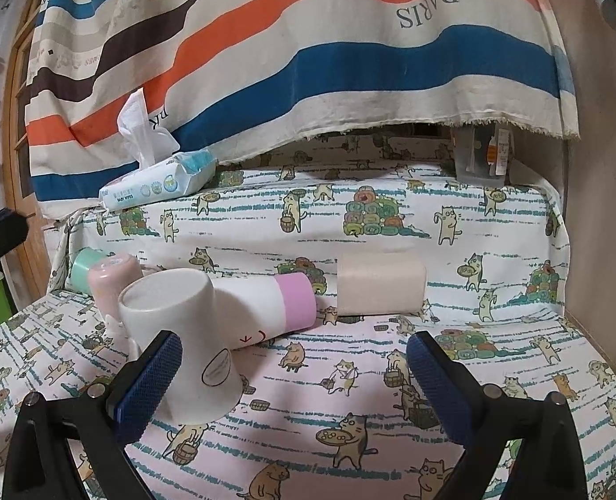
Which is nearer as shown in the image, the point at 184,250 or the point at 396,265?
the point at 396,265

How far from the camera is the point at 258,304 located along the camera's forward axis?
0.247 m

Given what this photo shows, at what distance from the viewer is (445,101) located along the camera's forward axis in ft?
0.877

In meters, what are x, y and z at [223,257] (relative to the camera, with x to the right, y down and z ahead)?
(-0.123, 0.011, 0.386)

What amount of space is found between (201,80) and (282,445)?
0.485 metres

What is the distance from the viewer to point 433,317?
326 mm

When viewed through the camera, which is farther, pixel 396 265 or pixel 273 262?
pixel 273 262

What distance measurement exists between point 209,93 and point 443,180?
37.5 centimetres

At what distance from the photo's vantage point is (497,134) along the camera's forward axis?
25.1 cm

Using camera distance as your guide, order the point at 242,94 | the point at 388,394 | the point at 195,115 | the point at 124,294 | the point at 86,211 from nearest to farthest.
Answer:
the point at 124,294, the point at 388,394, the point at 242,94, the point at 195,115, the point at 86,211

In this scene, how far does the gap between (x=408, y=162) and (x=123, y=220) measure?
0.502 meters

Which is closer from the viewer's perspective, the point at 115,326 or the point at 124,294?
the point at 124,294

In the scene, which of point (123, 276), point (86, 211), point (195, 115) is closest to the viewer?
point (123, 276)

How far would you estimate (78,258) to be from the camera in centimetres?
37.7

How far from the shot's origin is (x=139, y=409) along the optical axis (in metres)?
0.063

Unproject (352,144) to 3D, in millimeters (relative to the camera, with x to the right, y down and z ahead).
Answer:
(81, -187, 454)

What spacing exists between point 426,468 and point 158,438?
0.663 feet

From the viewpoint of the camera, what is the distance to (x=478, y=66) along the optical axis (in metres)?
0.198

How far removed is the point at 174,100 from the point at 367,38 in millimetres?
333

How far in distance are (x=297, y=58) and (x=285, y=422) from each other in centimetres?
37.1

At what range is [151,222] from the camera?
1.278 ft

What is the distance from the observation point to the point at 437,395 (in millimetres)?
76

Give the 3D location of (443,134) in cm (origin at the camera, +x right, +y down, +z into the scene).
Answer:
(25.0, -21.3, 42.2)
